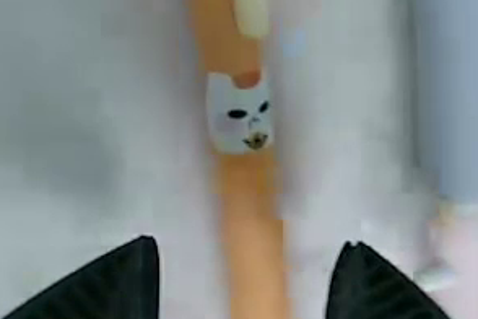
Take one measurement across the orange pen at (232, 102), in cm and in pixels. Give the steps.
True size ~ 1.1 cm
Endpoints: (206, 105), (269, 98)
Size in the image = sqrt((269 - 206)**2 + (105 - 98)**2) = 63 px
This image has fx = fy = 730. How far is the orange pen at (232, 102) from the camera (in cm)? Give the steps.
Depth = focal length * true size / size in the image = 730 * 1.1 / 63 = 12.7 cm
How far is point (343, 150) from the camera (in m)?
0.137
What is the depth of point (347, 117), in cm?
13.5
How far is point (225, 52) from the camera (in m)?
0.126
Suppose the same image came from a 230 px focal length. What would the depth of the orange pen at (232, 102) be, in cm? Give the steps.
Depth = focal length * true size / size in the image = 230 * 1.1 / 63 = 4.0 cm
